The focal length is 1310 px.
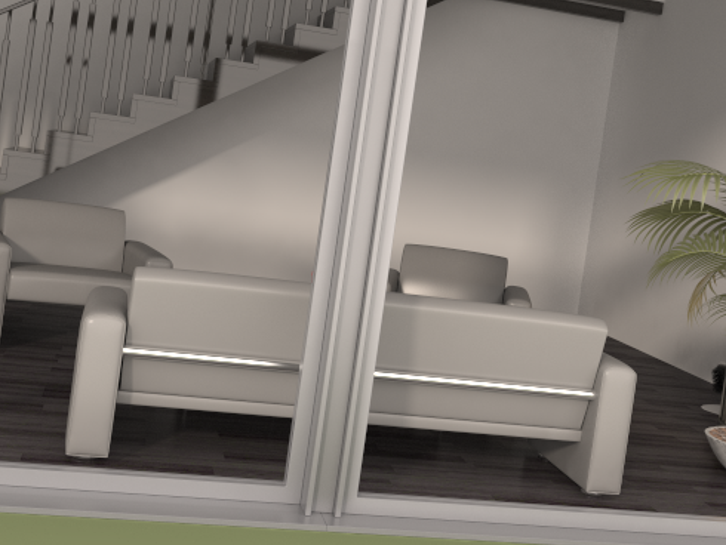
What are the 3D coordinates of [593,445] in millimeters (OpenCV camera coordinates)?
(900, 676, 5104)

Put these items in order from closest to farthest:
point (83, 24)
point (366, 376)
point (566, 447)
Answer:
point (366, 376) < point (566, 447) < point (83, 24)

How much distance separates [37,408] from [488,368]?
1.88 meters

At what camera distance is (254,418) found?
232 inches

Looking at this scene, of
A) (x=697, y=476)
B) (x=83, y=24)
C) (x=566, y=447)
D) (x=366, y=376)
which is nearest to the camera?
(x=366, y=376)

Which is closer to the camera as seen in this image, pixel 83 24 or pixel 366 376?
pixel 366 376

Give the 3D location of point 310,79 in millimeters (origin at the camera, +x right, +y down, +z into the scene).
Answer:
(-434, -1614, 11007)

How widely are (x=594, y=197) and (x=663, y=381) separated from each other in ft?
10.6

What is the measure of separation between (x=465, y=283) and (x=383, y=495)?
349 centimetres

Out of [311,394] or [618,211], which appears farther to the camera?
[618,211]

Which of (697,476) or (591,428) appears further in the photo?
(697,476)

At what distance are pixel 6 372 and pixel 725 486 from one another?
3279mm

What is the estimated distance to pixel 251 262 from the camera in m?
11.1

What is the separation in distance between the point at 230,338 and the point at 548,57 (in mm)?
7096

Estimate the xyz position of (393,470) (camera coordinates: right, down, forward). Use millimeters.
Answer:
(124, 778, 5242)

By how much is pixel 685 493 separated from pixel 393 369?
1.41 meters

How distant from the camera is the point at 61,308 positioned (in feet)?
27.7

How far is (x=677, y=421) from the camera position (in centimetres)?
714

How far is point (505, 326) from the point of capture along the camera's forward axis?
16.4 ft

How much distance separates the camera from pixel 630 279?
34.3 ft

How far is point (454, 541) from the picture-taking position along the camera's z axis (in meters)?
4.36

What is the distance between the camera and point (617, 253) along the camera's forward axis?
1082cm

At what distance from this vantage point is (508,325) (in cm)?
499
